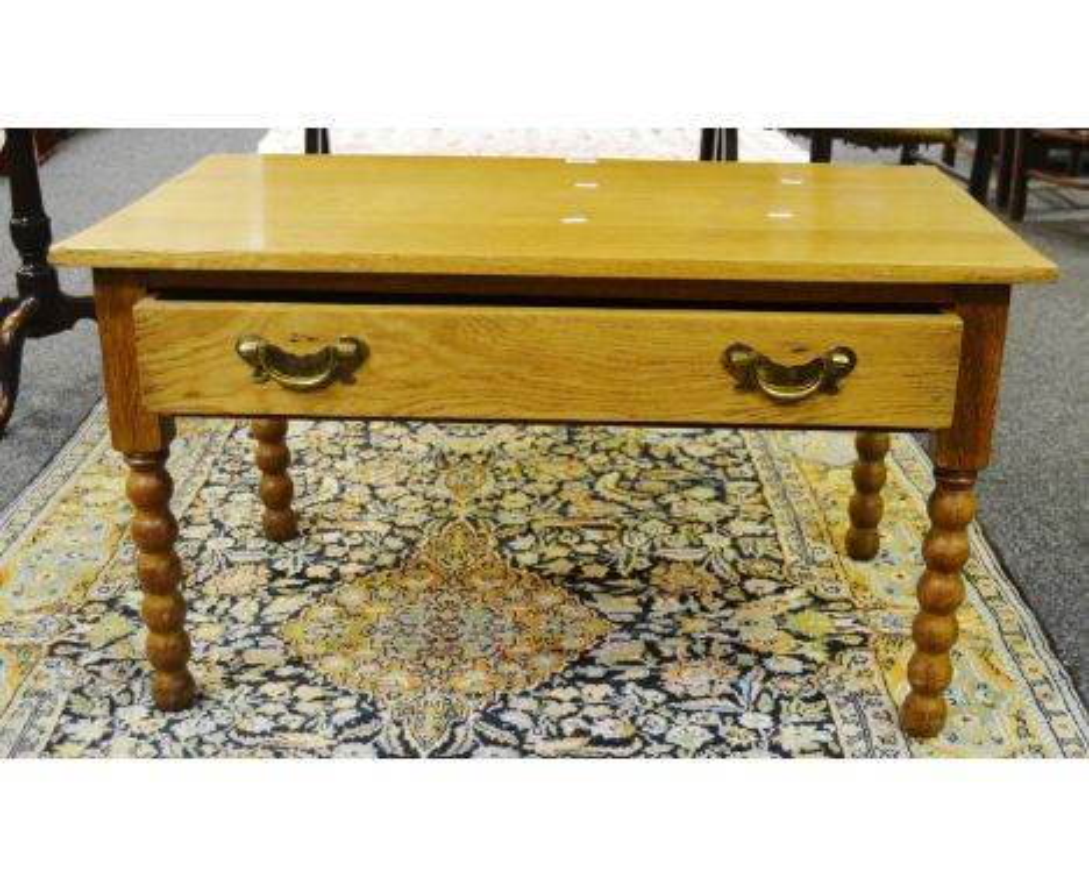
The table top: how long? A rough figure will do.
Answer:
about 0.9 m
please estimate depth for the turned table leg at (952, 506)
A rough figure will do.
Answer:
about 1.8 m
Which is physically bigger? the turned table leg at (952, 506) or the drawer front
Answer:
the drawer front
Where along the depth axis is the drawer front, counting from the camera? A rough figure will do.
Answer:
about 1.8 m
